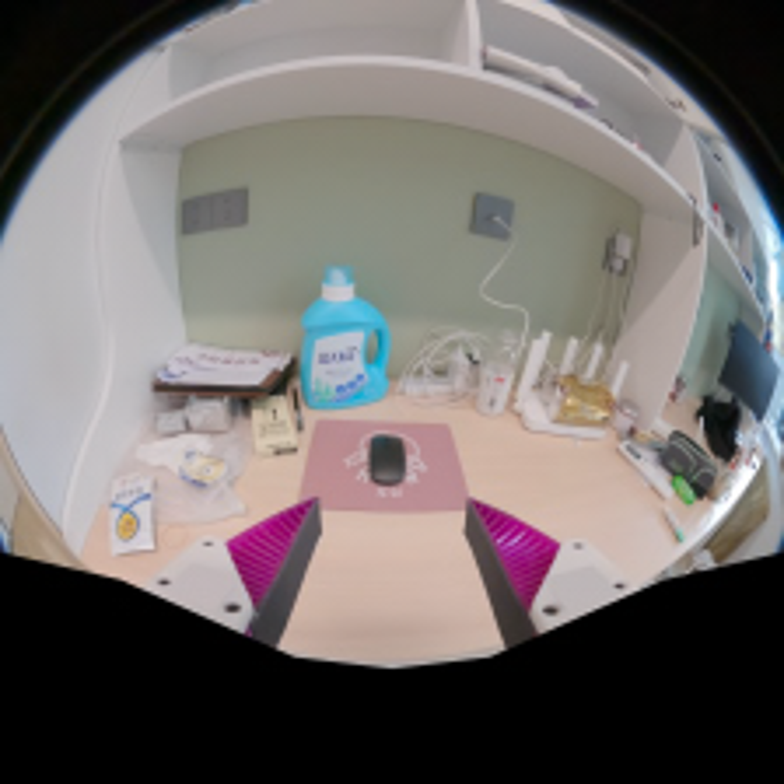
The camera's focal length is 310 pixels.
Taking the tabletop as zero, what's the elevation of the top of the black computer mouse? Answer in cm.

Approximately 1.7 centimetres.

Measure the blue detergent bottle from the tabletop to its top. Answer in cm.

Approximately 26.3 centimetres.

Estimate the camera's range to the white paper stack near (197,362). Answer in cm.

Approximately 57.7 centimetres.

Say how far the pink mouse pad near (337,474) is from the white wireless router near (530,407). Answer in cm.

Approximately 42.8 centimetres.

